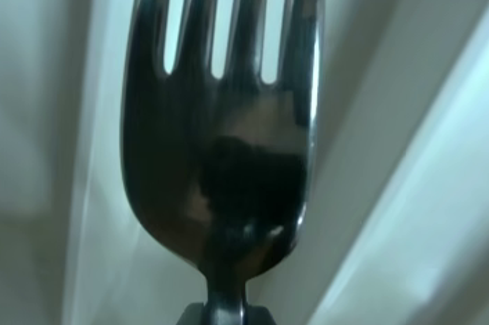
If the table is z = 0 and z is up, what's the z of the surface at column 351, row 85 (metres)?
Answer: 0.000m
